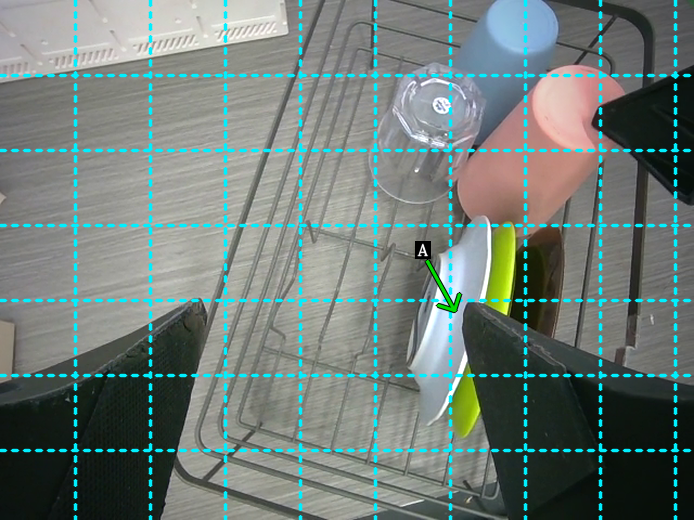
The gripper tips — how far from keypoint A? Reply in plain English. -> 12.0 cm from the fingertips.
